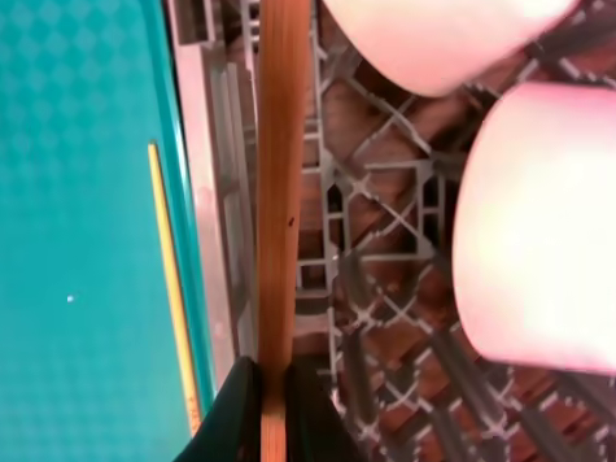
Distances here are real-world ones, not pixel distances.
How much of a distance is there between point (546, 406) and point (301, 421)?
25.9 centimetres

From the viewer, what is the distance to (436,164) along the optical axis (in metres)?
0.236

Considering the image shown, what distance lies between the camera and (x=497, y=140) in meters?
0.151

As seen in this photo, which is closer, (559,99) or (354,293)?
(559,99)

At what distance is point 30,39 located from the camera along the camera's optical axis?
0.233m

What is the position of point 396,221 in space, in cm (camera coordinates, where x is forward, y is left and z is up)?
(24.5, -5.0, 0.6)

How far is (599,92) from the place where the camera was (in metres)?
0.153

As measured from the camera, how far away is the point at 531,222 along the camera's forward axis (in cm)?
14.4

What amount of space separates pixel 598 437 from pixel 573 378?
0.288ft

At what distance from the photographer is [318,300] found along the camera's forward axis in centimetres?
25.7

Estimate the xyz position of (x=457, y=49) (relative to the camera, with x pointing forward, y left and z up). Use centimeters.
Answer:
(14.4, -4.9, 6.0)

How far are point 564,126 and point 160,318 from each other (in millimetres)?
240

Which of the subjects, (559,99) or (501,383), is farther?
(501,383)

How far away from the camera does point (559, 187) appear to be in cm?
14.1

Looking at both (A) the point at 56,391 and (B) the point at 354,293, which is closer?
(B) the point at 354,293

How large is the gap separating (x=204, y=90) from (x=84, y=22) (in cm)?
14.3

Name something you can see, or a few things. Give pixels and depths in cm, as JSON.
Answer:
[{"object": "bowl", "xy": [445, 34], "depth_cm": 14.0}, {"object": "cup", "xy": [567, 230], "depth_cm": 14.1}, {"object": "wooden chopstick", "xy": [282, 191], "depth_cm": 7.8}]

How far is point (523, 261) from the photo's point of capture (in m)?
0.147
